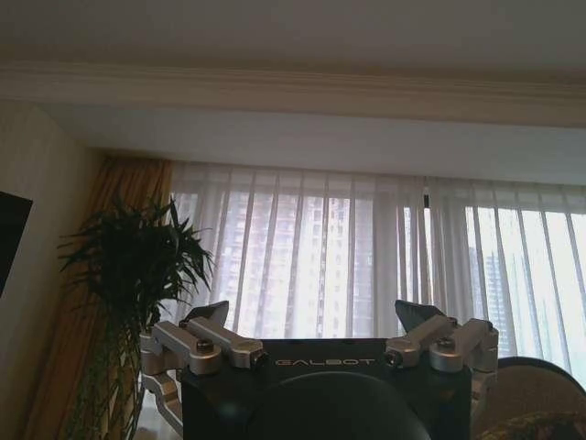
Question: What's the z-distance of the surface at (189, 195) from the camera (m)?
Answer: 2.749 m

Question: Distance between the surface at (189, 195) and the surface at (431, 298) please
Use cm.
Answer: 190.1 cm

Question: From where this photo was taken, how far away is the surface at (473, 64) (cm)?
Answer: 182.2 cm

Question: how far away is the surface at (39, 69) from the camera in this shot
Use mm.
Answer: 2006 mm

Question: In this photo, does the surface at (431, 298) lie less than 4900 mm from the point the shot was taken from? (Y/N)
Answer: Y

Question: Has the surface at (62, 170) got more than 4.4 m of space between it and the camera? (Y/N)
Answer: N

